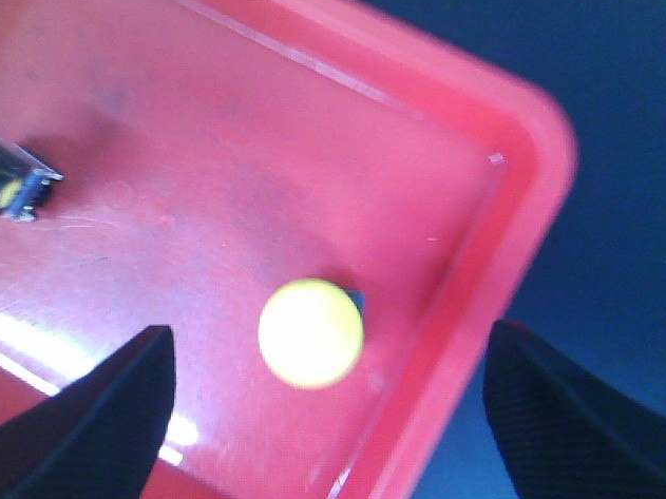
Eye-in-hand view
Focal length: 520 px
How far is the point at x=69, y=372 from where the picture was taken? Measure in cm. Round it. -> 27 cm.
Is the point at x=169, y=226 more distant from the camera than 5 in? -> Yes.
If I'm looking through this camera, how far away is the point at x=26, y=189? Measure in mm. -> 246 mm.
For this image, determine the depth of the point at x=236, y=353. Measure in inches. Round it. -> 11 in.
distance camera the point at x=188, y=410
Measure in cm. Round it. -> 27 cm.
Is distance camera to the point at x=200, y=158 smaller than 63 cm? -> Yes.
